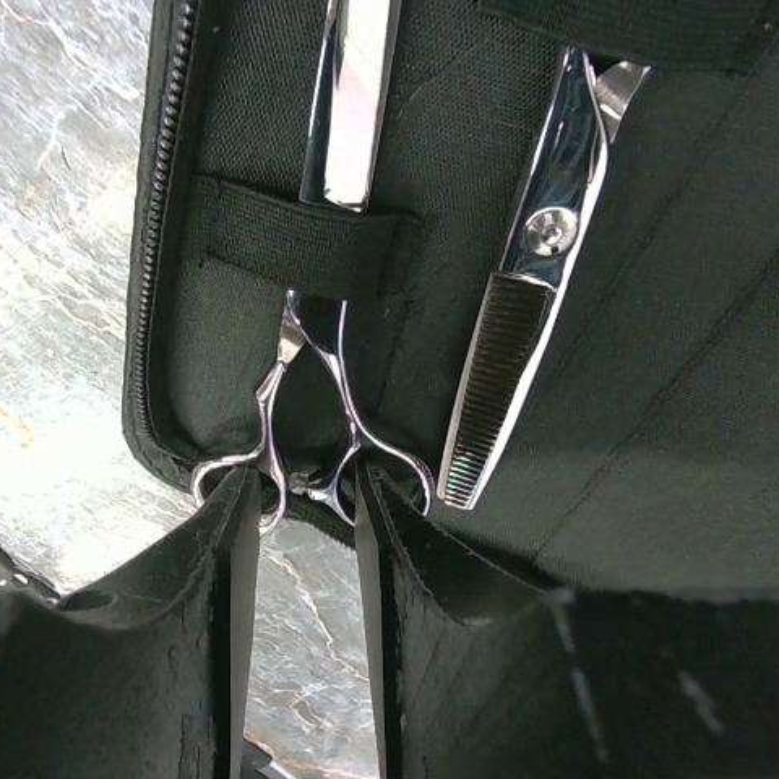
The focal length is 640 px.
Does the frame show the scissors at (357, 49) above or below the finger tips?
Above.
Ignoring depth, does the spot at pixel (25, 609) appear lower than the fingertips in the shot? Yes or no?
Yes.
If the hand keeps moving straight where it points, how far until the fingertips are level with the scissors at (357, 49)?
18 mm.
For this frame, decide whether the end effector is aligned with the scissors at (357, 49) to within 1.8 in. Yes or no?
No.
